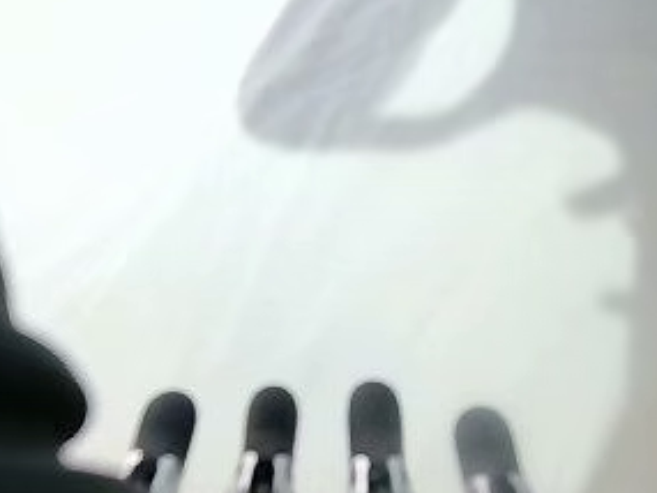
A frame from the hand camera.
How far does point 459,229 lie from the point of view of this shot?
Roughly 28.4 cm.
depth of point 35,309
Somewhere near 39.3 cm.
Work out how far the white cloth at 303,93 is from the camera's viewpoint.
Roughly 36.7 cm.
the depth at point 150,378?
Somewhere near 33.3 cm.
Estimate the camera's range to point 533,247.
27.4 cm or so.
